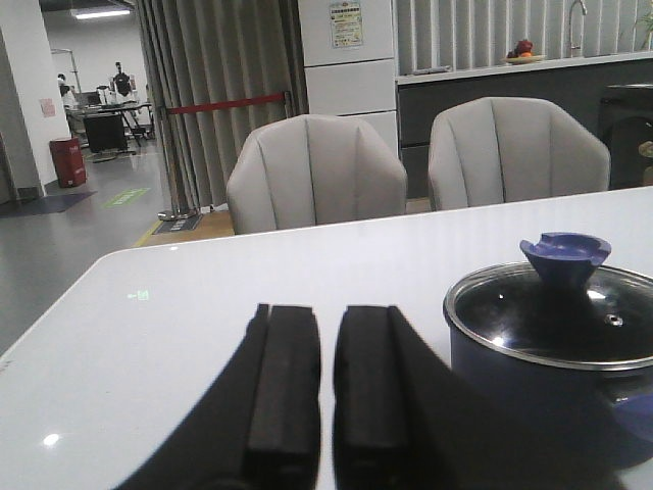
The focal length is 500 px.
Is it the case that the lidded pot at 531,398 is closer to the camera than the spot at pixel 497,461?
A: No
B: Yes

A: No

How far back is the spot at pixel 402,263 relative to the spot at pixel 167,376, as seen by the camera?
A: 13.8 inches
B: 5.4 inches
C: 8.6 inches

C: 8.6 inches

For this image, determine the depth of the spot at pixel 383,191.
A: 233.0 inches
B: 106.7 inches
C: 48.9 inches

C: 48.9 inches

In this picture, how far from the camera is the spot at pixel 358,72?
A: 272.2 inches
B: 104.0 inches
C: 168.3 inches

B: 104.0 inches

